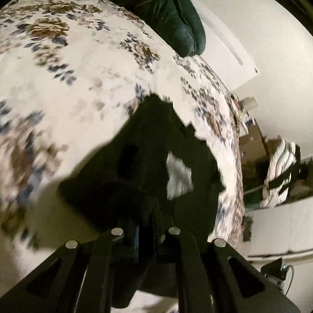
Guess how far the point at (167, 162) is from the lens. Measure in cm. 36.4 centimetres
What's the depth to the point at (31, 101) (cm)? 19.2 centimetres
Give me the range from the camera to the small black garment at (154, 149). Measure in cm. 33.6 centimetres
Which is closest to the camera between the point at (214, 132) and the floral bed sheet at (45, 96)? the floral bed sheet at (45, 96)
